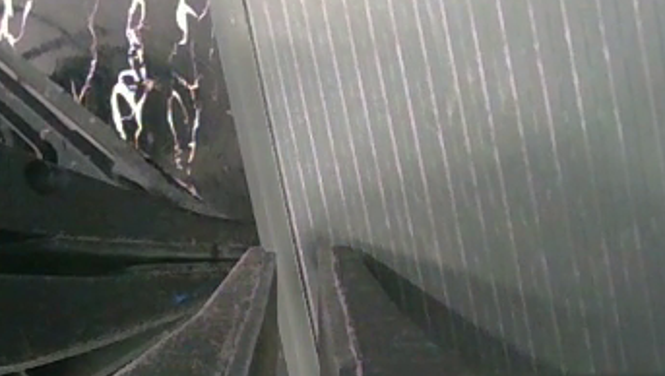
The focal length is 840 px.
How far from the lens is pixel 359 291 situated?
127 millimetres

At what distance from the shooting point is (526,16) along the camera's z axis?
11.2 cm

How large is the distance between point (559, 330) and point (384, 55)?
0.049 metres

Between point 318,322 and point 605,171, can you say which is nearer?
point 605,171

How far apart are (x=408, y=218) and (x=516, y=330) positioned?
2.5 centimetres

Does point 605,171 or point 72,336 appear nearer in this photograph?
point 605,171

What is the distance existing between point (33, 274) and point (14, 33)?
331 mm

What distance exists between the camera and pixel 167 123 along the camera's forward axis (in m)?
0.369

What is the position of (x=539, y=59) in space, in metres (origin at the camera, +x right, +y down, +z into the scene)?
(0.028, -0.017, 0.112)

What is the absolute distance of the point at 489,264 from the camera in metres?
0.128

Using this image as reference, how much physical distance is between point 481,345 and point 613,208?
3.5 cm

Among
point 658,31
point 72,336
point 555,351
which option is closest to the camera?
point 658,31

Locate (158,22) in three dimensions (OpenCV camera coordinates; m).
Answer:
(-0.075, -0.071, 0.357)

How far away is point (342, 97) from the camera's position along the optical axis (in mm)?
144

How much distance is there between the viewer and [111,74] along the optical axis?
0.394 m

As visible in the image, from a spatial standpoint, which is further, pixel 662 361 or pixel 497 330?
pixel 497 330

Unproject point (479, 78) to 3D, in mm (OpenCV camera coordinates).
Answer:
(21, -16, 121)

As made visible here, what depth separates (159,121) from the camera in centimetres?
37.3

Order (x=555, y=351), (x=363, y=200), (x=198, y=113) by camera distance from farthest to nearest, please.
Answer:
(x=198, y=113) → (x=363, y=200) → (x=555, y=351)

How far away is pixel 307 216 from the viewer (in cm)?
15.9

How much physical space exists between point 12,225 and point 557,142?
0.106 m

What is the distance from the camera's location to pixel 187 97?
354 mm

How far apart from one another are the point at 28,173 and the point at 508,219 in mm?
102
